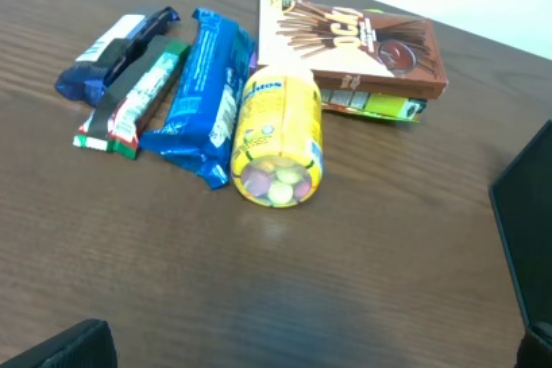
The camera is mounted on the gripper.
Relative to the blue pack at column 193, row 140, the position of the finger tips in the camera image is lower.
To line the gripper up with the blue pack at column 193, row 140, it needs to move 71 mm left.
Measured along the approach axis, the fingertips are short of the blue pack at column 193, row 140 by 176 mm.
